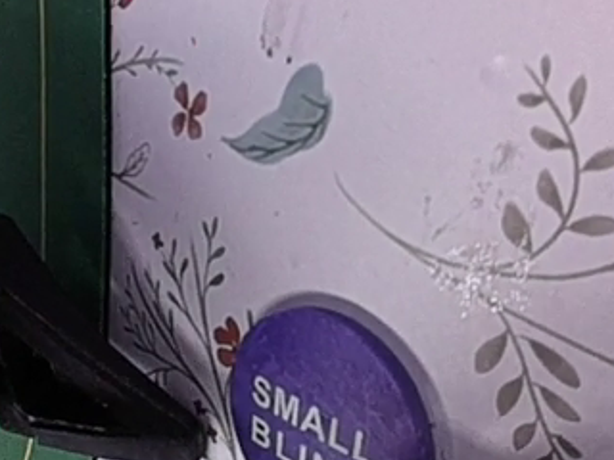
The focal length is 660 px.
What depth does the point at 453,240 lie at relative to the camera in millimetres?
94

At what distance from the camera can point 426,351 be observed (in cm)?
10.0

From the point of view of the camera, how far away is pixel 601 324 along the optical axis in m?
0.080

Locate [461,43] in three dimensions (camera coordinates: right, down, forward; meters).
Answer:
(0.022, -0.027, 0.089)

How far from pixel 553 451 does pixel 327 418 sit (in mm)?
41

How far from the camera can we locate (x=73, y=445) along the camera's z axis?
162 millimetres

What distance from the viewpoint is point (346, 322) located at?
109 millimetres

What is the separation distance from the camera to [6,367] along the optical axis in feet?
0.530

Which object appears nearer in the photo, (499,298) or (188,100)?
(499,298)

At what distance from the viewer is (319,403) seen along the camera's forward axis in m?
0.114

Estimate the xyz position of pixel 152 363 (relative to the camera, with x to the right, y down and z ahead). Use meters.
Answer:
(-0.038, 0.033, 0.156)

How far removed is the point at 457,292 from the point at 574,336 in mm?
19

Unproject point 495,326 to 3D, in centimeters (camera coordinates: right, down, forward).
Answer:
(2.7, 1.4, 9.1)

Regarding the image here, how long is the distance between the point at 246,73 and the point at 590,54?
0.214 feet

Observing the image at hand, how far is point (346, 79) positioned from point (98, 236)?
88 mm

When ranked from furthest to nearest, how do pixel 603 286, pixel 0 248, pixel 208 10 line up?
pixel 0 248 > pixel 208 10 > pixel 603 286

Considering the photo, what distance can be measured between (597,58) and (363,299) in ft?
0.176

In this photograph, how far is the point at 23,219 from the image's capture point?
197 millimetres

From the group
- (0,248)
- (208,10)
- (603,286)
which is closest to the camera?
(603,286)

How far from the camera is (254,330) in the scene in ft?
0.411

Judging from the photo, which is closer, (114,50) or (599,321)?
(599,321)

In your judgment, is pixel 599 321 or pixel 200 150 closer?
pixel 599 321
